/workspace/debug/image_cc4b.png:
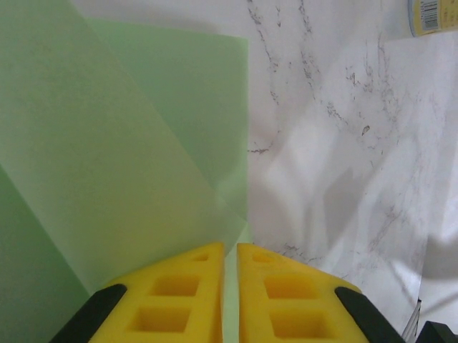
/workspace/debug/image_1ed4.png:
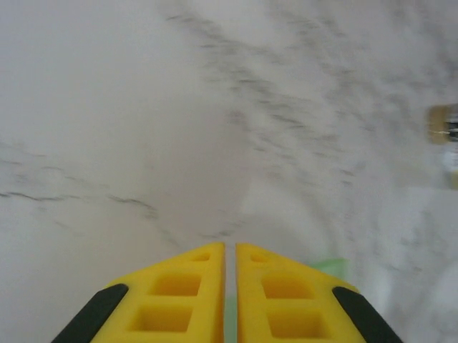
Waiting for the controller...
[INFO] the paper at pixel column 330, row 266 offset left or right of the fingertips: right 2.6 in
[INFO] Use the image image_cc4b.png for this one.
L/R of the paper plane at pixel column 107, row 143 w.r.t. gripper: left
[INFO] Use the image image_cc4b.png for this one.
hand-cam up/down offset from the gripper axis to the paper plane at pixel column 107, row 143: up 1.8 in
